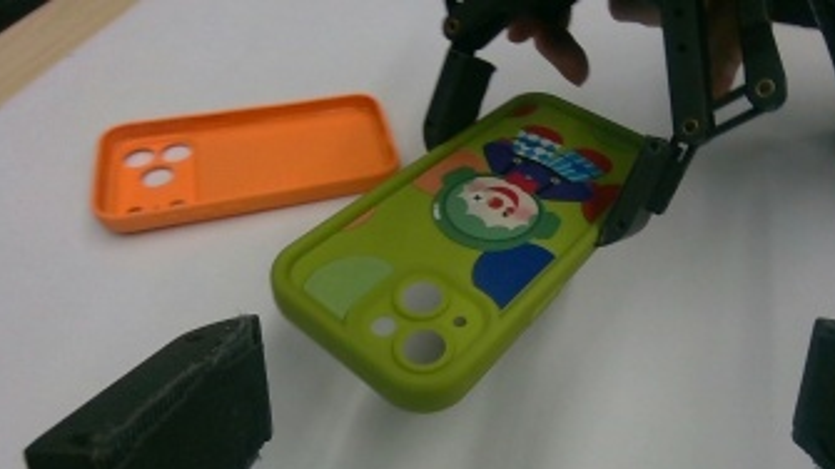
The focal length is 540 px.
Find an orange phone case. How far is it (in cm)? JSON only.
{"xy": [250, 158], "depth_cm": 29.9}
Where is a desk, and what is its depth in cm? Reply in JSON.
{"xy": [654, 437], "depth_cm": 22.3}
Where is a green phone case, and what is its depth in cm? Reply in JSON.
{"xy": [454, 255], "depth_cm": 18.0}
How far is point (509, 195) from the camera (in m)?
0.199
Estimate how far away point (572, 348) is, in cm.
24.5
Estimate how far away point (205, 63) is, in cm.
34.9
